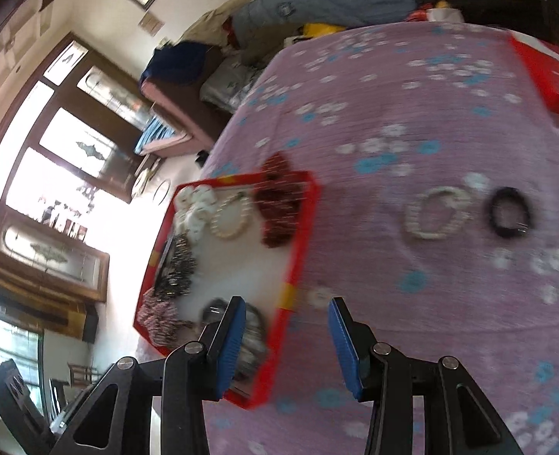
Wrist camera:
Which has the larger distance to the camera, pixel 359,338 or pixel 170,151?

Pixel 170,151

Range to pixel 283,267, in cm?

25 centimetres

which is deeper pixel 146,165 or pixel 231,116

Pixel 146,165

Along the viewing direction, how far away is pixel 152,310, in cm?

29 centimetres

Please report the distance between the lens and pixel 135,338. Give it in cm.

171 centimetres

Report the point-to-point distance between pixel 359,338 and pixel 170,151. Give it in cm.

279 centimetres

